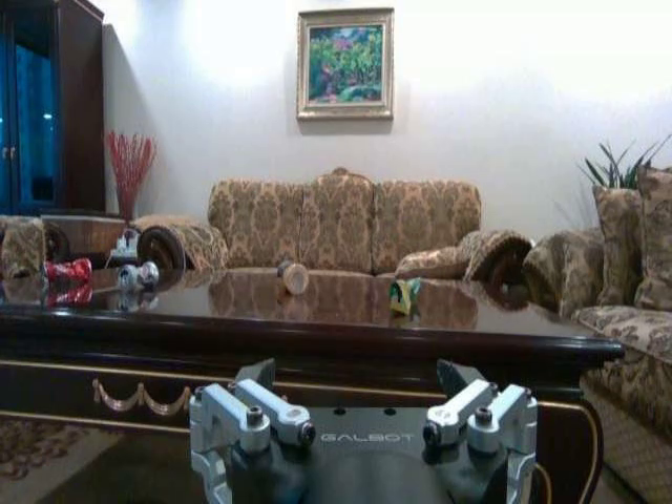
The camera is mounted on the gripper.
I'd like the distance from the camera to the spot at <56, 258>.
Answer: approx. 1.68m
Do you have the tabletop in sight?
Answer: yep
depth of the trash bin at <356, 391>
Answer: trash bin not found
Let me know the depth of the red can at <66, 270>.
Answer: approx. 1.04m
